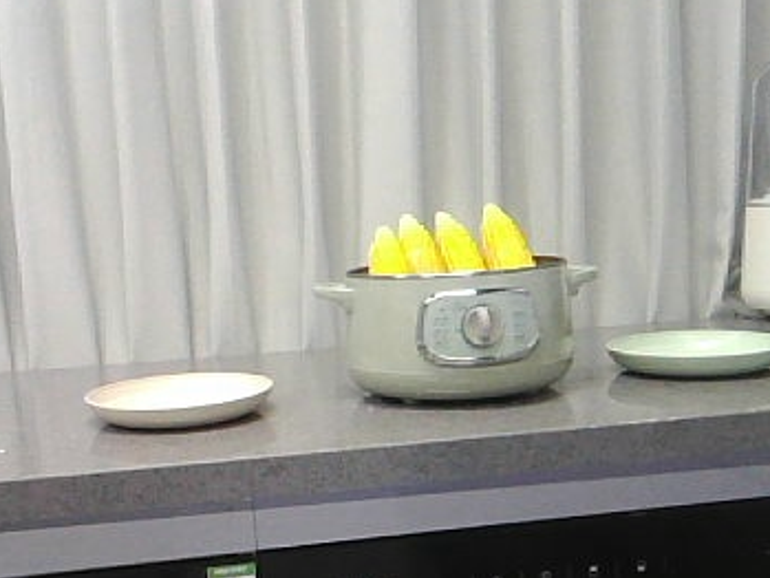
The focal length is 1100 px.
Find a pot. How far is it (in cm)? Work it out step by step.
Position in the image: (486, 334)
Edges: (348, 337), (570, 323)
Size in the image = √((570 - 348)² + (337 - 323)²) = 222 px
True size ≈ 23.4 cm
Depth = focal length × true size / size in the image = 1100 × 23.4 / 222 = 115.9 cm
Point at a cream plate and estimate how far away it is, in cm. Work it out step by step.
Position in the image: (182, 400)
Edges: (92, 406), (268, 394)
Size in the image = √((268 - 92)² + (406 - 394)²) = 176 px
True size ≈ 18.4 cm
Depth = focal length × true size / size in the image = 1100 × 18.4 / 176 = 115.0 cm
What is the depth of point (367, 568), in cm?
99.0
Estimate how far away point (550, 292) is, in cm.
112.0
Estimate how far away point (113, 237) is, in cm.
156.7
